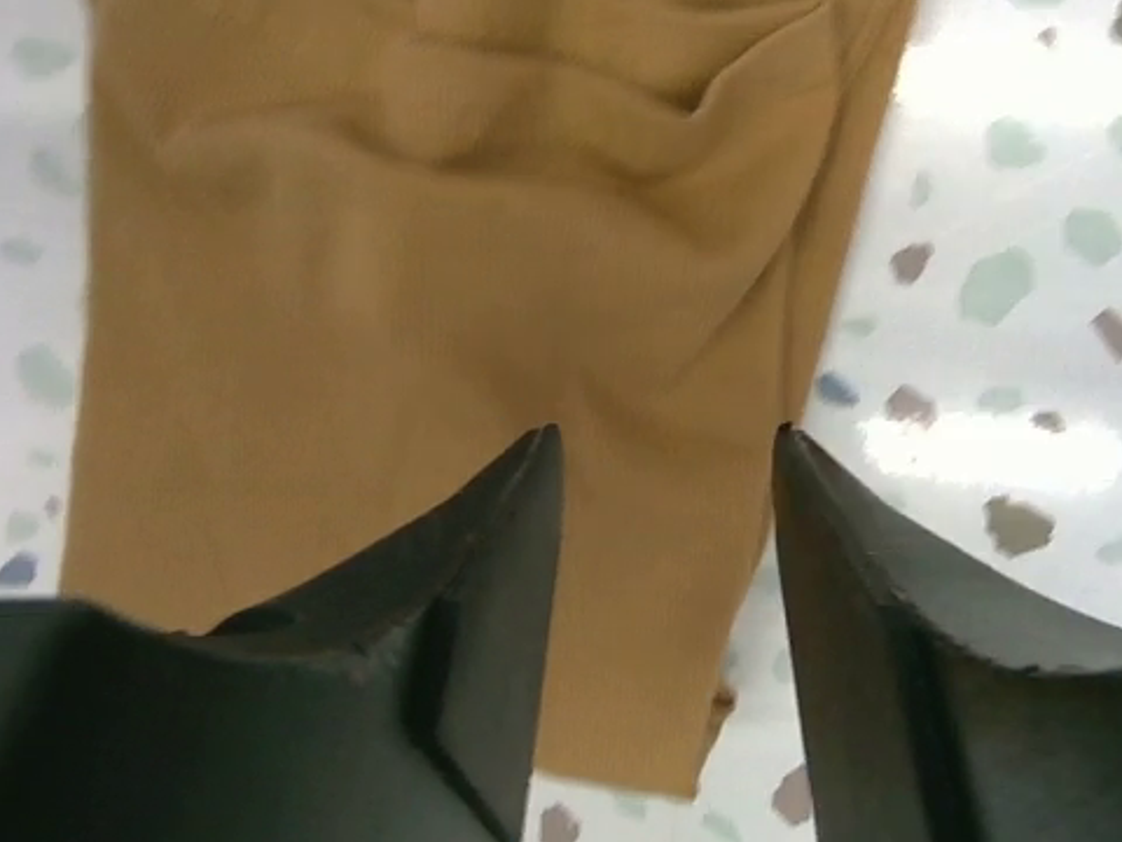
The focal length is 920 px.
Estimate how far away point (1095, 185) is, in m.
0.22
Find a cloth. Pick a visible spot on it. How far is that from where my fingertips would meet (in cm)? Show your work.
Where the fingertips would meet: pixel (664, 452), depth ≈ 14.9 cm
Cloth: pixel (445, 188), depth ≈ 21.1 cm
Ahead = object depth − fingertip depth = 21.1 − 14.9 = 6.2 cm
Right of the fingertips ≈ -5.1 cm
Down from the fingertips ≈ -5.3 cm
Total distance = √(ahead² + right² + down²) = √(6.2² + (-5.1)² + (-5.3)²) = 9.6 cm
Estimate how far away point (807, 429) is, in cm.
24.1
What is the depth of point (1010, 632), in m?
0.07
